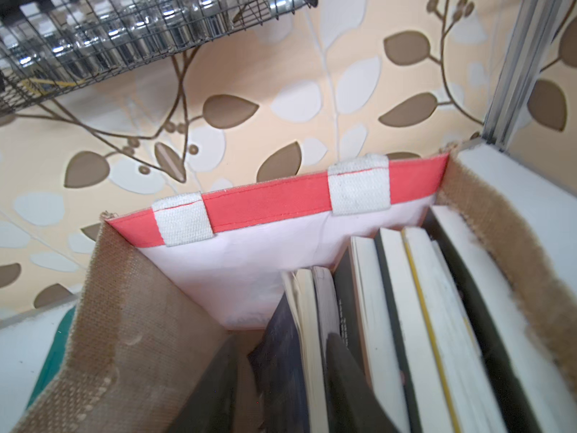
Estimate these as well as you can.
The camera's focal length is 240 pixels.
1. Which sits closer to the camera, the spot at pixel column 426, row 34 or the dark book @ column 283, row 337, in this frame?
The dark book @ column 283, row 337
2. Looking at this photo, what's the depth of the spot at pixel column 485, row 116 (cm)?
47.8 cm
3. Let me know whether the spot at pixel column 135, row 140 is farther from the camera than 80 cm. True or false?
False
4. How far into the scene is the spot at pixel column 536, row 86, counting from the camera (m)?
0.421 m
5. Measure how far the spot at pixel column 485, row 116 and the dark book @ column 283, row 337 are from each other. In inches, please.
21.2 in
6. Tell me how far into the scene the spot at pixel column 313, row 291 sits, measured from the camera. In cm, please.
19.3 cm
